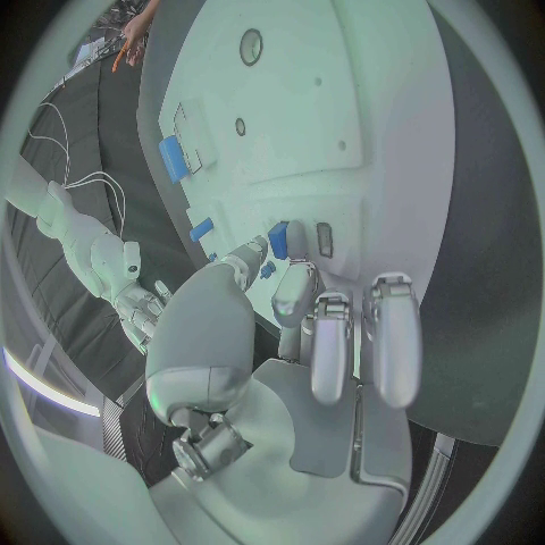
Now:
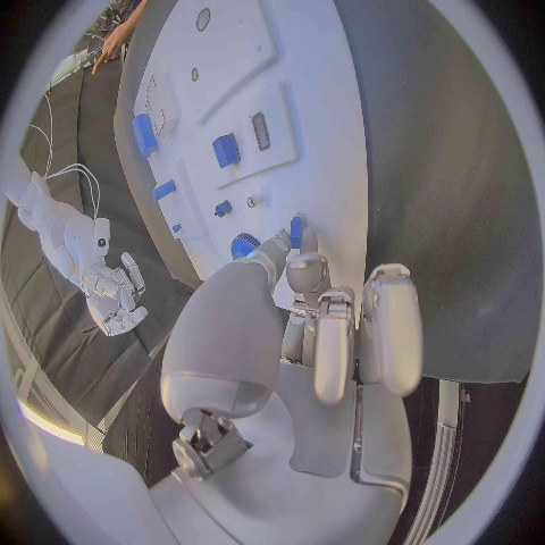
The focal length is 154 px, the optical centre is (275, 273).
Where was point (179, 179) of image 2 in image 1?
[218, 220]
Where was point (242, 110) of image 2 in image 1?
[305, 205]
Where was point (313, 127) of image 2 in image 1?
[381, 259]
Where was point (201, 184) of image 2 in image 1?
[244, 236]
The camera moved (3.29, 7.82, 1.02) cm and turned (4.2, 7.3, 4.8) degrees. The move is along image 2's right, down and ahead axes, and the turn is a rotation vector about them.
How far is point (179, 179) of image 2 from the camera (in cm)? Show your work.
Match in image 1: (218, 220)
Lens distortion: too large to triangulate
Estimated depth ≈ 19.0 cm
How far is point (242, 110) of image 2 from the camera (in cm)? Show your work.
Match in image 1: (305, 205)
Lens distortion: too large to triangulate
Estimated depth ≈ 10.3 cm
